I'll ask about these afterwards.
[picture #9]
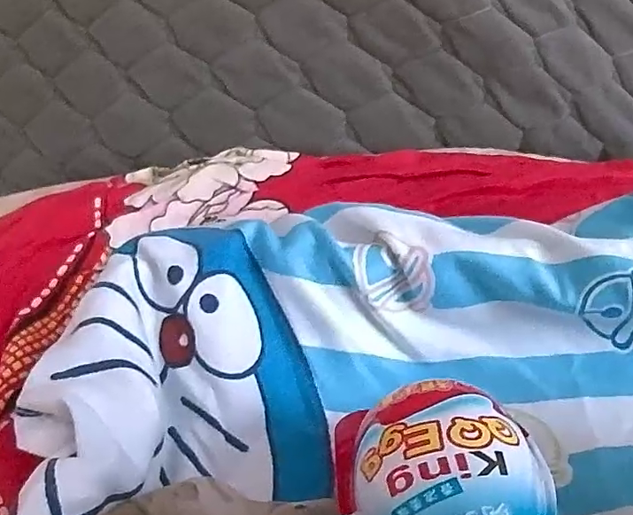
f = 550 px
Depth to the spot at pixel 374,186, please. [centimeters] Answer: 31.1 cm
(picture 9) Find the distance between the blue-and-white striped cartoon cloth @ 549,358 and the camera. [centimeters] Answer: 18.2 cm
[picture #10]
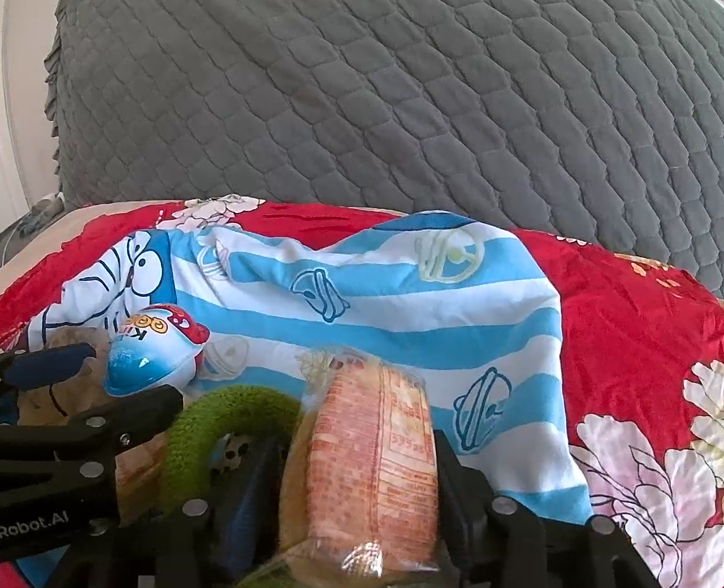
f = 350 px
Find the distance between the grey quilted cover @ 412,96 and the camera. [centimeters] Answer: 35.6 cm
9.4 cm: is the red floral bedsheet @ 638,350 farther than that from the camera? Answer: Yes
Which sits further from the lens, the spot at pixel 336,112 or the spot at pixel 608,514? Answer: The spot at pixel 336,112
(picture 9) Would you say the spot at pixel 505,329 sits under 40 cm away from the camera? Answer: Yes
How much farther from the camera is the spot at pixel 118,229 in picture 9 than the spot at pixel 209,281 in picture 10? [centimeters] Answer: 6.2 cm
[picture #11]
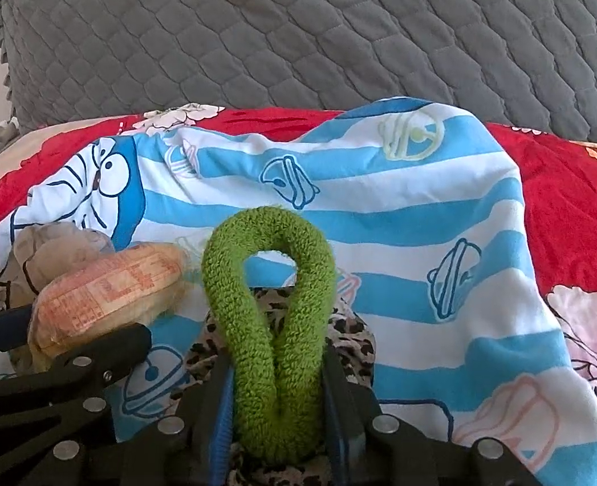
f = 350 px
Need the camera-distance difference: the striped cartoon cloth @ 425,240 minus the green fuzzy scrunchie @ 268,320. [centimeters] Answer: 6.4 cm
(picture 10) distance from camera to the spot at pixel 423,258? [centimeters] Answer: 18.1 cm
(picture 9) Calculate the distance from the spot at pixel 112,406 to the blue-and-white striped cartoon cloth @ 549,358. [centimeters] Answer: 14.7 cm
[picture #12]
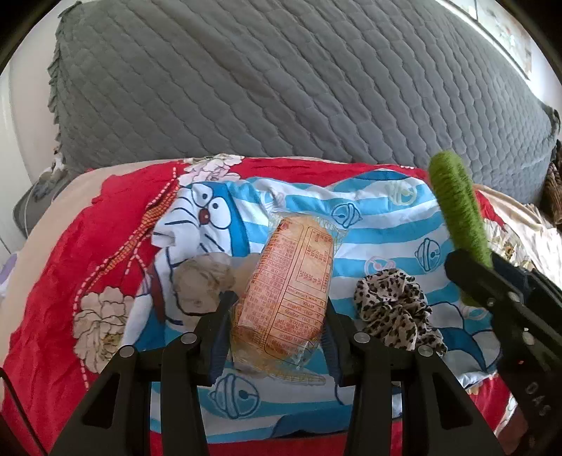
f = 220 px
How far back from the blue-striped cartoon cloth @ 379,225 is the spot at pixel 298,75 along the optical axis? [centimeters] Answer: 10.1 cm
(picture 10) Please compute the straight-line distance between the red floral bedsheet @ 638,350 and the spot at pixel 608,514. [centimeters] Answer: 12.3 cm
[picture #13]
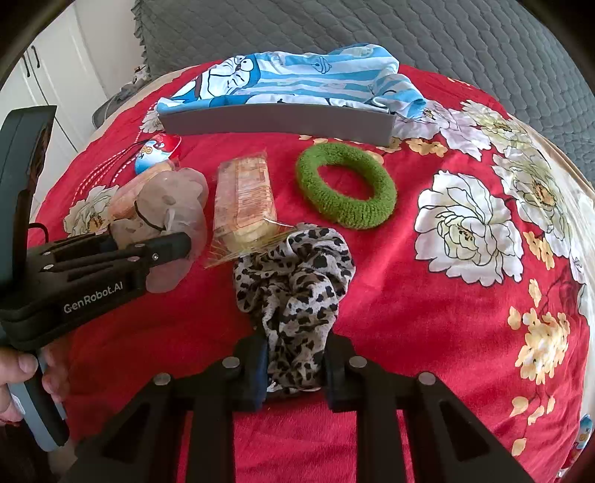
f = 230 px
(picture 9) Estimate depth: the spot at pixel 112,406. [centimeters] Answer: 14.1 cm
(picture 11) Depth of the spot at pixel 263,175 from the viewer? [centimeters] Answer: 21.1 cm
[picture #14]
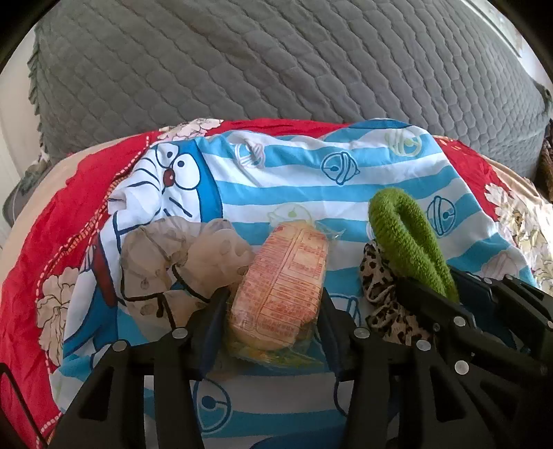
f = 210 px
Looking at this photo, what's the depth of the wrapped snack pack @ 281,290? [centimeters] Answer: 9.9 cm
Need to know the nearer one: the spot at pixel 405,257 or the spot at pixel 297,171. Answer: The spot at pixel 405,257
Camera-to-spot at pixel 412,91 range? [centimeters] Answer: 32.2 cm
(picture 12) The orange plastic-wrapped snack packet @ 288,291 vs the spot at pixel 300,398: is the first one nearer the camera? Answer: Yes
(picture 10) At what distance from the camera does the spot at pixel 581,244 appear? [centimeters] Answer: 31.5 cm
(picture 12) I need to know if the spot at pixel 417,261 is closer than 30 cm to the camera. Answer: Yes
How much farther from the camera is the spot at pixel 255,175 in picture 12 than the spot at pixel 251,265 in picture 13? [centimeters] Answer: 22.4 cm
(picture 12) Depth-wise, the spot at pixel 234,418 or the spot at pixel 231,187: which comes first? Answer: The spot at pixel 234,418
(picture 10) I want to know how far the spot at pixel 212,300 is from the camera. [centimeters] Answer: 22.6 cm
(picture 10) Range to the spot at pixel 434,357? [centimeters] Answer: 17.6 cm
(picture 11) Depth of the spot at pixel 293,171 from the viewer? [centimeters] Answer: 20.2 cm
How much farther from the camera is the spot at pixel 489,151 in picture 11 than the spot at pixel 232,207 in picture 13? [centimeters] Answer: 4.4 cm
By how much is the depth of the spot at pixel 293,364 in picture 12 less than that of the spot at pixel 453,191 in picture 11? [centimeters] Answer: 7.4 cm
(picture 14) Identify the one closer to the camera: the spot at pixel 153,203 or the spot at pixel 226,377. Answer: The spot at pixel 226,377
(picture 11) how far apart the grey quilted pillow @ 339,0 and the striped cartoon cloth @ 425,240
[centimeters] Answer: 33.1 cm
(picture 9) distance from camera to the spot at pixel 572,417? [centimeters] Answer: 16.3 cm
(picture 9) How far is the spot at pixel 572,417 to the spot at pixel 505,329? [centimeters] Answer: 4.0 cm
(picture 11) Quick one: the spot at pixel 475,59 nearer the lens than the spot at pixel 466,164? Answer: No
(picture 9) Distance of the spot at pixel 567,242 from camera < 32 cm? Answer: Yes
